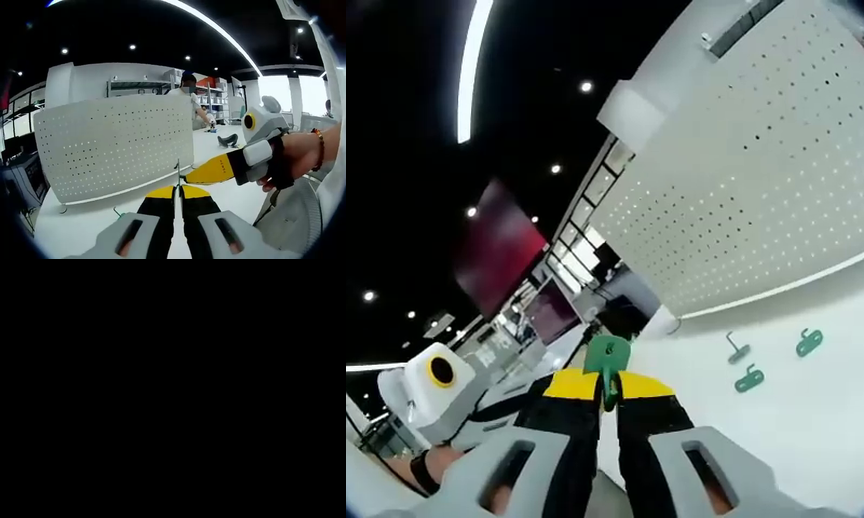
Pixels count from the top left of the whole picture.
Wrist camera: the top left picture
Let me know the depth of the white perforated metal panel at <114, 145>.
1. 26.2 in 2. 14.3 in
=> 2
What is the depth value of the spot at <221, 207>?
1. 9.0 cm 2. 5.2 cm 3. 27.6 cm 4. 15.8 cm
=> 3
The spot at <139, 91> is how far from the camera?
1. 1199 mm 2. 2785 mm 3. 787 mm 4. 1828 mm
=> 2
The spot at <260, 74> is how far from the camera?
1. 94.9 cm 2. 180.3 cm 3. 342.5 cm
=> 3
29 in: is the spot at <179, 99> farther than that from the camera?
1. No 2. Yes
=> 1
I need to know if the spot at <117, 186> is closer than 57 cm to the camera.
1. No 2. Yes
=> 2
